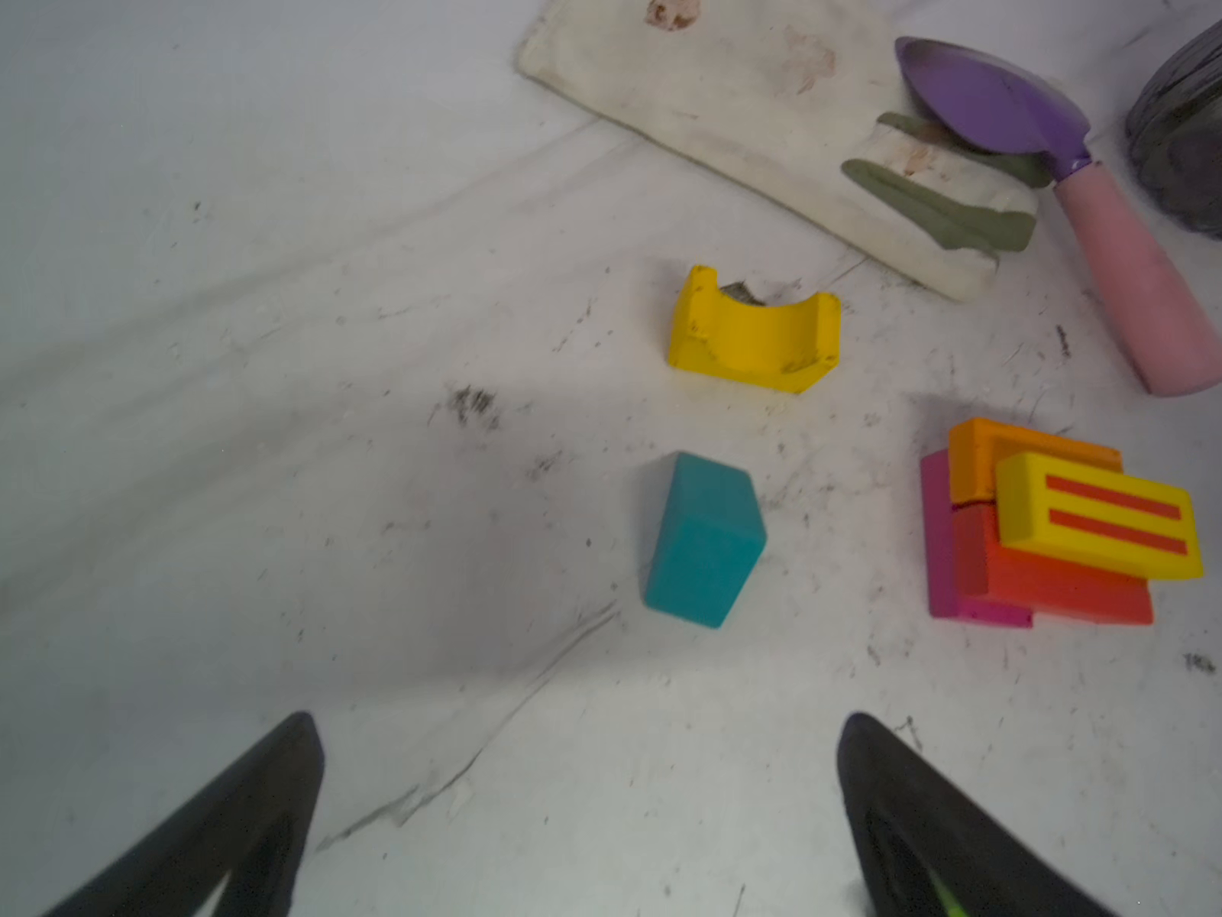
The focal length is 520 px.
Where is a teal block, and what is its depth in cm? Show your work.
Location: (712, 533)
Endpoints: (692, 621), (729, 466)
Span in the image = sqrt((729 - 692)**2 + (621 - 466)**2) = 159 px
Actual span ~ 5.6 cm
Depth = focal length * actual span / span in the image = 520 * 5.6 / 159 = 18.3 cm
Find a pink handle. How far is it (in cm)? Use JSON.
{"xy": [1175, 348], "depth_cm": 21.8}
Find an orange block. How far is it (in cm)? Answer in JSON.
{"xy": [997, 575], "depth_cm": 17.2}
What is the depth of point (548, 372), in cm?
21.0
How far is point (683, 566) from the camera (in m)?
0.177
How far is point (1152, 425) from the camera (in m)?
0.231
